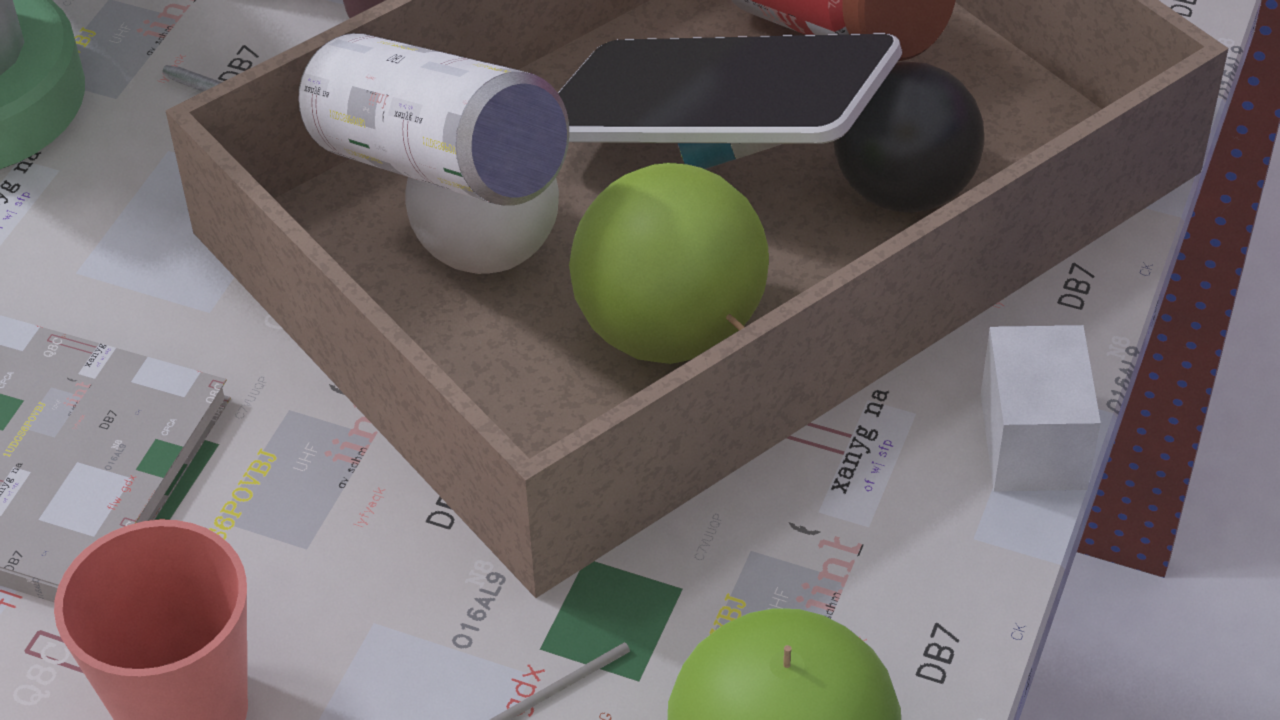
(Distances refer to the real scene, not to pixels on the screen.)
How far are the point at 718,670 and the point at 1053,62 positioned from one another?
42.4cm

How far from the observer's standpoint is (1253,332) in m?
2.18

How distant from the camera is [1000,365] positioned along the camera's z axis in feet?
3.14

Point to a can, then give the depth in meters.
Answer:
(436, 117), 0.928 meters

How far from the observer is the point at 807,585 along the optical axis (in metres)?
0.94

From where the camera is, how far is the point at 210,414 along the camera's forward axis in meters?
1.00

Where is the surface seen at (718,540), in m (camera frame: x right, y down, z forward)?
(0.032, 0.073, 0.955)

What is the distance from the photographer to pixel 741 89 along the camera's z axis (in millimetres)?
1036

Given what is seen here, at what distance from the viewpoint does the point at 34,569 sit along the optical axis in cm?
93.5

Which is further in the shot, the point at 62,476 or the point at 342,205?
the point at 342,205

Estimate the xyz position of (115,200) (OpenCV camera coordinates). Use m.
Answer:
(-0.240, -0.073, 1.089)

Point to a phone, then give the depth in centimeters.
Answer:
(727,88), 104.1 centimeters

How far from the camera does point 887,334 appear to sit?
99.1 cm

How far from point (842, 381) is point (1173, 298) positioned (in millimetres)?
833

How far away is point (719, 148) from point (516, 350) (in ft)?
0.41

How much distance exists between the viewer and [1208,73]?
1035 mm

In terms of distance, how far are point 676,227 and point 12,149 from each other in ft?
1.11

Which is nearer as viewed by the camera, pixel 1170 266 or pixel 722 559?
pixel 722 559

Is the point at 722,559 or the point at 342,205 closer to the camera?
the point at 722,559
